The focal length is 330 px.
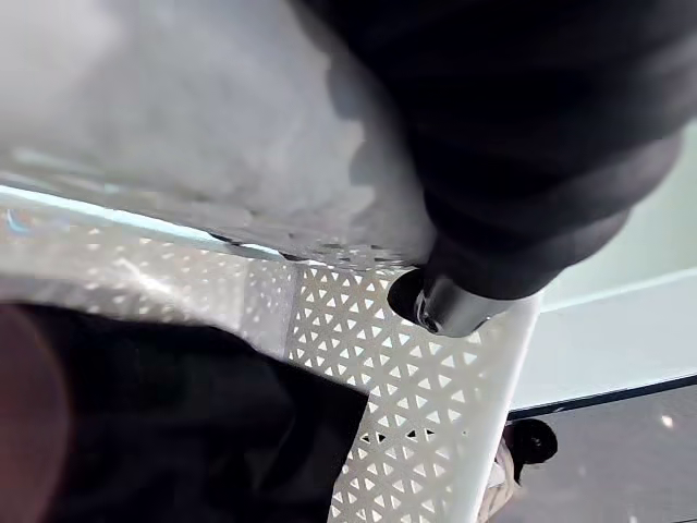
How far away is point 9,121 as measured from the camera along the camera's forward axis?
43 mm

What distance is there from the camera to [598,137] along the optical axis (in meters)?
0.042

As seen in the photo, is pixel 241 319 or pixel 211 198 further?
pixel 241 319

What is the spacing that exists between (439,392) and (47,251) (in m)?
0.202

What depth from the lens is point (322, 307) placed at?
0.762ft

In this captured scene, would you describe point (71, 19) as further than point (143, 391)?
No

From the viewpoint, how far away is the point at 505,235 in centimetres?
6.5

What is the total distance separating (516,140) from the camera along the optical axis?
0.156 feet

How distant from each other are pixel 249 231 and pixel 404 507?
17.0 cm

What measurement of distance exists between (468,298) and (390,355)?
11.1 centimetres

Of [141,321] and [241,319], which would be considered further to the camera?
[241,319]

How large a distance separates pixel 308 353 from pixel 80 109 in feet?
0.677

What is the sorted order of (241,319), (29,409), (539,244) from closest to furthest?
(539,244), (29,409), (241,319)

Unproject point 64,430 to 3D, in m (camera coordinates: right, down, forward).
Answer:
(-0.132, 0.072, 0.148)

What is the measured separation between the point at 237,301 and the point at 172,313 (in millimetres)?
42

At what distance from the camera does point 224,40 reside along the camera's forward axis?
4.3 centimetres

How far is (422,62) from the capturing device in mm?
46

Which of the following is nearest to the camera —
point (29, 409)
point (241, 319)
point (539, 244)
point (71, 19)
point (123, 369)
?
point (71, 19)

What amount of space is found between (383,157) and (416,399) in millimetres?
147

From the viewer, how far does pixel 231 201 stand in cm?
6.6

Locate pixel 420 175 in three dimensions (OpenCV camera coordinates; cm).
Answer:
(1.4, -2.0, 6.9)

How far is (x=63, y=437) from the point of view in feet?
0.482

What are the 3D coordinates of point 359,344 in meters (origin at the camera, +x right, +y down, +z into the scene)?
(0.003, 0.045, 0.205)
